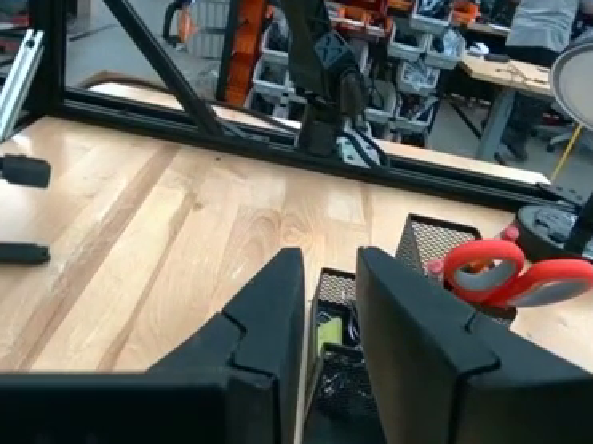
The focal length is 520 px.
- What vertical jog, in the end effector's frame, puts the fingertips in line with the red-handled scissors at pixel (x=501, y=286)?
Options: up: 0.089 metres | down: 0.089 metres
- down: 0.089 metres
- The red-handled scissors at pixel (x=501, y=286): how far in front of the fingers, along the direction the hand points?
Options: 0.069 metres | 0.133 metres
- 0.133 metres
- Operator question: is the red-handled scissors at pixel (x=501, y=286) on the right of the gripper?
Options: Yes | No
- Yes
